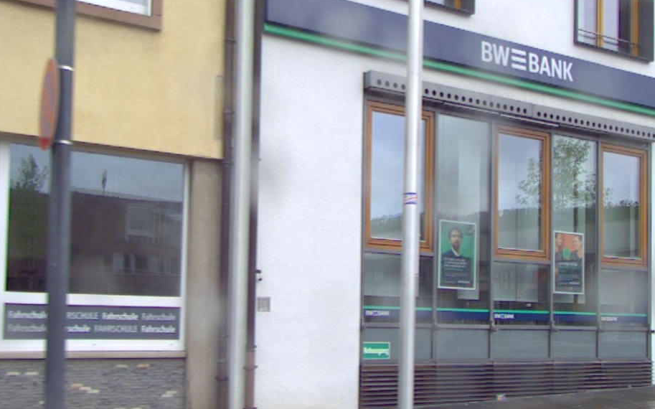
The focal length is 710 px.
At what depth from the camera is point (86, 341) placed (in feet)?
23.8

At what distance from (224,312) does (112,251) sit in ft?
14.4

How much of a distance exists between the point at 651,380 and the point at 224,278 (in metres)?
6.84

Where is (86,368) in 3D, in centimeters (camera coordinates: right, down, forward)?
(-253, 164, 714)

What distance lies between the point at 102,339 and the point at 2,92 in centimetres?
260

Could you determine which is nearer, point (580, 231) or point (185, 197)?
point (185, 197)

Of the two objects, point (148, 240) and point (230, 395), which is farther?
point (148, 240)

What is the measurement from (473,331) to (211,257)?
12.2ft

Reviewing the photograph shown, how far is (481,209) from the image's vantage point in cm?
977

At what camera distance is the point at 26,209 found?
12968 millimetres

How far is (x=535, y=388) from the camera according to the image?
9.66 meters

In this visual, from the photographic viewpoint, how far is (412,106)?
6556 mm

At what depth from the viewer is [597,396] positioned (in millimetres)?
9249

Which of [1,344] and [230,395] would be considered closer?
[1,344]

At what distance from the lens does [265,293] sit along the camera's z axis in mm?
7914

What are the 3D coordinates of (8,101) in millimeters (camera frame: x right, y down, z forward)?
(-3156, -972, 6914)

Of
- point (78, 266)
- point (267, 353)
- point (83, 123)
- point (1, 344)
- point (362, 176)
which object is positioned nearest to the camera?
point (1, 344)

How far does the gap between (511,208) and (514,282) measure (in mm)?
1038

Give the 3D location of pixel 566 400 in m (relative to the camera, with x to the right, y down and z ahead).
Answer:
(3.00, 2.38, 8.91)

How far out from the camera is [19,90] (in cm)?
698

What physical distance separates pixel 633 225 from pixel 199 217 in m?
7.03

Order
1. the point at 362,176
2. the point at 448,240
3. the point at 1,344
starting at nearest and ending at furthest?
1. the point at 1,344
2. the point at 362,176
3. the point at 448,240

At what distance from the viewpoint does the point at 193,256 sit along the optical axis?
7827 mm
